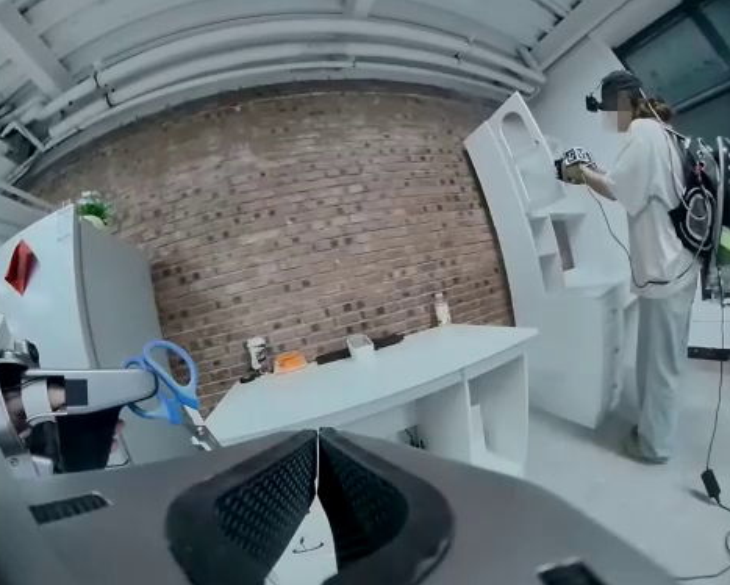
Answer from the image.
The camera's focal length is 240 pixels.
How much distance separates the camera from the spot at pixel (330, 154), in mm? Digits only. 1278
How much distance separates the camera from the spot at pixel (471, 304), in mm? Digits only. 1487
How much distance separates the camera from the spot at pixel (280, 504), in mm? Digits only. 64
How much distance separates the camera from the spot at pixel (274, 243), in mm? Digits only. 1138
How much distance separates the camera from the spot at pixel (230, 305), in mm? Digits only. 1042
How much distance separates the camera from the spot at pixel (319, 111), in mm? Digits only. 1287
